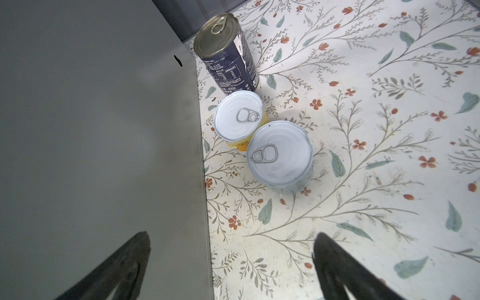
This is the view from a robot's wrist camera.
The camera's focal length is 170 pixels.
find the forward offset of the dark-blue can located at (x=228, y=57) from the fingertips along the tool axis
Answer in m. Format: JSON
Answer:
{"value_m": 0.206}
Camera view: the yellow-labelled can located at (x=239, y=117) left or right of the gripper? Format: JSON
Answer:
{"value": "right"}
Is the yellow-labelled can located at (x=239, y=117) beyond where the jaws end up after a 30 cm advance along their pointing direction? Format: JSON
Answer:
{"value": false}
